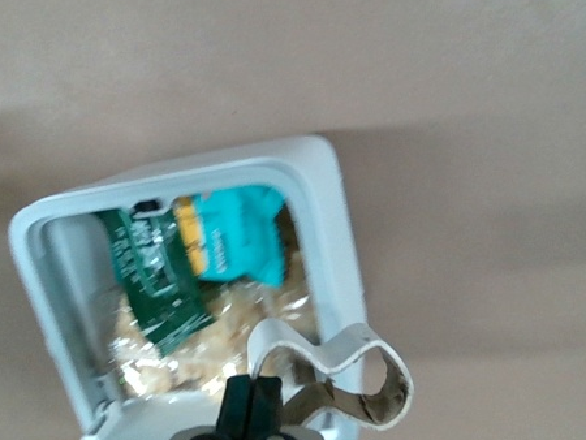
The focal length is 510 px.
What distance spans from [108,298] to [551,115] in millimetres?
266

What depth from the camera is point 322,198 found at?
0.745 ft

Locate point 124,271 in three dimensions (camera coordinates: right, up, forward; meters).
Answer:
(-0.086, -0.026, 0.255)

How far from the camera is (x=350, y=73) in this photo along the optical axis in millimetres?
295

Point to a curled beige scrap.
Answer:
(353, 375)

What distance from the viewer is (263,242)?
229mm

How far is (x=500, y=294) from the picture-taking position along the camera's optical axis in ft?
1.04

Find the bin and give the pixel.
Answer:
(328, 224)

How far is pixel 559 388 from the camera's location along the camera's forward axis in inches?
12.89

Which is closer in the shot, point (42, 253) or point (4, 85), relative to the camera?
point (42, 253)

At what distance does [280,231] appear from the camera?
9.55 inches

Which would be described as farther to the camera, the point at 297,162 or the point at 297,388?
the point at 297,162

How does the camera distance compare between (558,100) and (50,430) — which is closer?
(558,100)

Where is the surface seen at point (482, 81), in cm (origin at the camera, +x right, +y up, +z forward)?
(10.6, 7.8, 28.2)

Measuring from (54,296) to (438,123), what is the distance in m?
0.23

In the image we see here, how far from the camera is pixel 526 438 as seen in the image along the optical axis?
34.3 centimetres

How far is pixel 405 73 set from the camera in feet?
0.95

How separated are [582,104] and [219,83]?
209 mm

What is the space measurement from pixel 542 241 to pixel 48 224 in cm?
27.5
